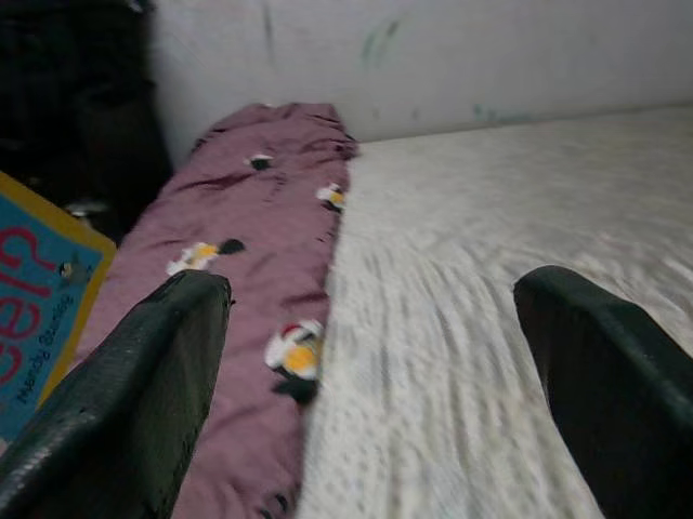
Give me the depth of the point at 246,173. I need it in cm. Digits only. 108.1
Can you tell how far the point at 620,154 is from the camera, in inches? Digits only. 39.3
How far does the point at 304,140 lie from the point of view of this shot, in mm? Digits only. 1190
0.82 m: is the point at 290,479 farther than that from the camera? No
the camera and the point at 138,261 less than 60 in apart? Yes
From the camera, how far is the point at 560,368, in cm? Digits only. 8.6
